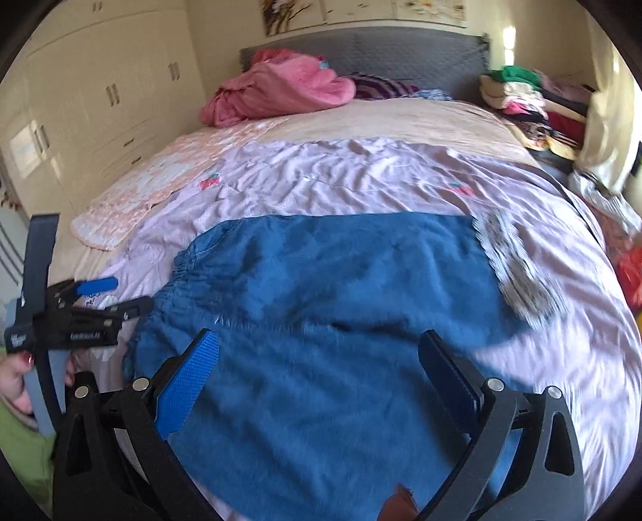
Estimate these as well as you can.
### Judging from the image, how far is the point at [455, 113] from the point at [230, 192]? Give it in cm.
About 114.7cm.

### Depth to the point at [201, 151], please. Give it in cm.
About 88.4cm.

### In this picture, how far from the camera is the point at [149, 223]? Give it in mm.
About 428mm.

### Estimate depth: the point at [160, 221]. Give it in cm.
About 42.8cm.

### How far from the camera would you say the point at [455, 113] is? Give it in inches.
About 36.3in.

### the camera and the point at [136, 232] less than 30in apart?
Yes.

